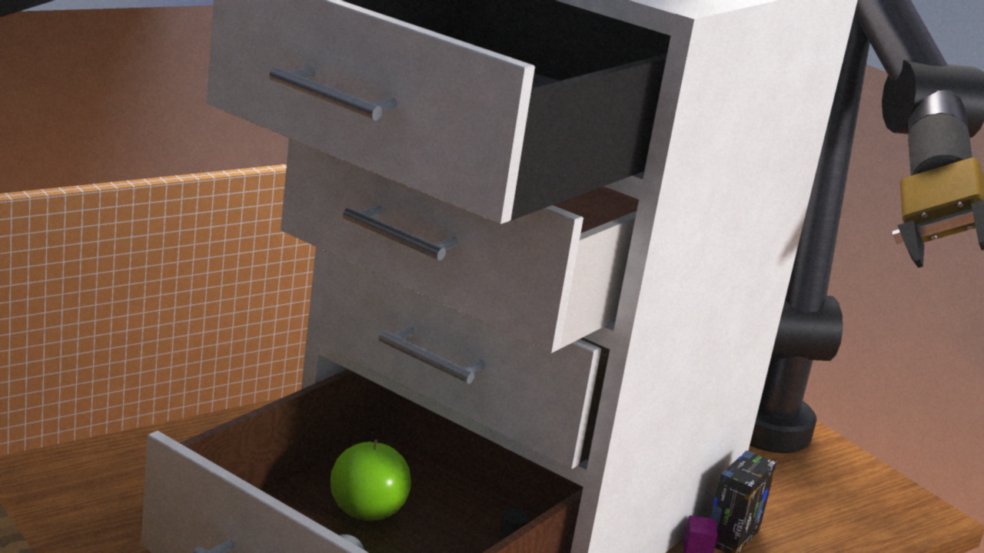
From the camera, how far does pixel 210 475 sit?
1271 millimetres

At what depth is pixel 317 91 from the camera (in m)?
1.100

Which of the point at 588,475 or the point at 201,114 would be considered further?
the point at 201,114

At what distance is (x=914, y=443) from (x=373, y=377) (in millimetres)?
2374

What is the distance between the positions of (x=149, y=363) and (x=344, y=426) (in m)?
0.466

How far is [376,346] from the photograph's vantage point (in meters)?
1.421

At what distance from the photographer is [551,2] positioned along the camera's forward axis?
1.387m

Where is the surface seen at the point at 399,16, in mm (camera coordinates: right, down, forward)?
(-85, -239, 1374)

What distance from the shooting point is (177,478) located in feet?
4.262

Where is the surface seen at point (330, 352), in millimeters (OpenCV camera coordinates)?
(-159, 76, 1478)

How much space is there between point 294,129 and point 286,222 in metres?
0.194

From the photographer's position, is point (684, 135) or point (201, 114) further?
point (201, 114)

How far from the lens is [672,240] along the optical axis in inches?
49.43

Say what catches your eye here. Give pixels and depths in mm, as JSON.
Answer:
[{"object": "block", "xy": [699, 535], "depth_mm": 1482}]

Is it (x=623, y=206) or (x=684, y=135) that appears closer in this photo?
(x=684, y=135)

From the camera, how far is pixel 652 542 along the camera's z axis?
4.799 feet

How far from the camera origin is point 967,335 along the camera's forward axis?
4.170 meters

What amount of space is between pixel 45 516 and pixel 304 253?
0.649 metres
